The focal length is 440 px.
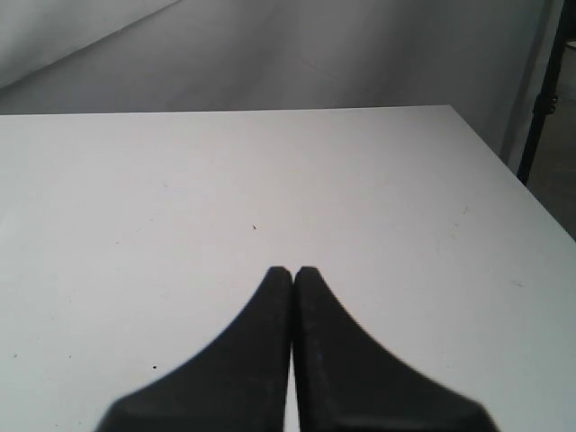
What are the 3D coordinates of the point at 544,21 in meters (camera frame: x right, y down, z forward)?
(0.435, -0.298, 0.755)

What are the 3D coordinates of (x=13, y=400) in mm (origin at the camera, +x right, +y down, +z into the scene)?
(-170, 126, 278)

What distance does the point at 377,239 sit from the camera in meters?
0.405

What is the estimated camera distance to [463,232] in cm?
41.3

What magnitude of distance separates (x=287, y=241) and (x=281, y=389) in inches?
13.45

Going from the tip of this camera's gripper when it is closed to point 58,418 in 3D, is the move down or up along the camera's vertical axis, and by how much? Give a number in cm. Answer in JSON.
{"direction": "down", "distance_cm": 9.9}

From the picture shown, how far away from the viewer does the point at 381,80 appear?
83.7cm

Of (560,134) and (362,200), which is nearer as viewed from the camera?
(362,200)

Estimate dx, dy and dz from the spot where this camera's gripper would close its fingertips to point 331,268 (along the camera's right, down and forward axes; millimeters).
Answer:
(36, 26, 253)

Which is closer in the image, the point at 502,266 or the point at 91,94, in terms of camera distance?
the point at 502,266

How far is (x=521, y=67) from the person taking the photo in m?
0.803

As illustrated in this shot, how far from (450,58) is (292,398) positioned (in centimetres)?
71.0

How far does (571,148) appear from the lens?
871 millimetres

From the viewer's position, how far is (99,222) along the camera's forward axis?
0.427 metres

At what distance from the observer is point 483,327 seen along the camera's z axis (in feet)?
1.060

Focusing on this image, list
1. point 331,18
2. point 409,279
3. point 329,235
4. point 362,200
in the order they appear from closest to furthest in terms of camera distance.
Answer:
point 409,279, point 329,235, point 362,200, point 331,18

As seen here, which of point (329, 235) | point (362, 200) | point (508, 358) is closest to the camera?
point (508, 358)

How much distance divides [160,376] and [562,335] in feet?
0.915

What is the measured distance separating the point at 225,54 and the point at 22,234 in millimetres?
510

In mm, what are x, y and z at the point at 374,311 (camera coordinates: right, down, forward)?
(66, 86, 334)

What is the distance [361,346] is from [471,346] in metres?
0.271

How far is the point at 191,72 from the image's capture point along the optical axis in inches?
32.62

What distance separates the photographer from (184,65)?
2.689ft

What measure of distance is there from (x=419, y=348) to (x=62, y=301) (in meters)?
0.269

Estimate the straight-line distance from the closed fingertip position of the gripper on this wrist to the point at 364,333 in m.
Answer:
0.041

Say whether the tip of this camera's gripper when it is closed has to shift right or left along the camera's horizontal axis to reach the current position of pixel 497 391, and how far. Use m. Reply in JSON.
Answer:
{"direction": "right", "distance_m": 0.131}

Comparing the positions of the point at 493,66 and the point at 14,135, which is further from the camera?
the point at 493,66
